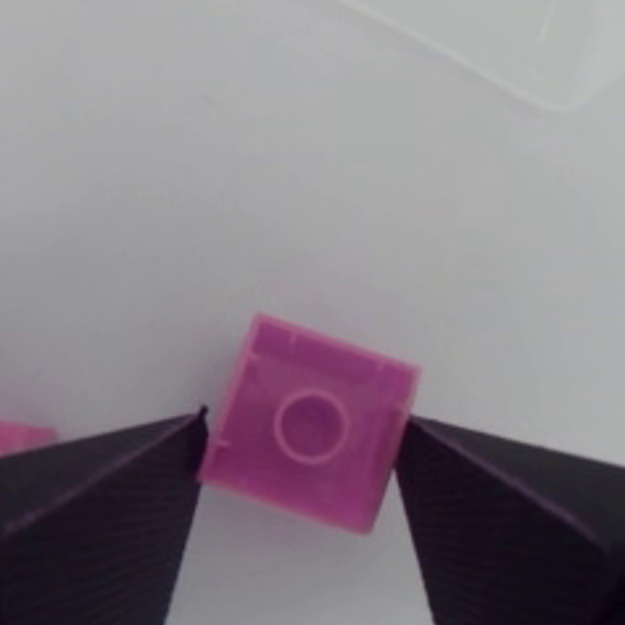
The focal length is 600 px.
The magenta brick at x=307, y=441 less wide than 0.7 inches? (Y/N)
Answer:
N
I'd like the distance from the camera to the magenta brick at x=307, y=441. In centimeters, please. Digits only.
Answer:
11.7
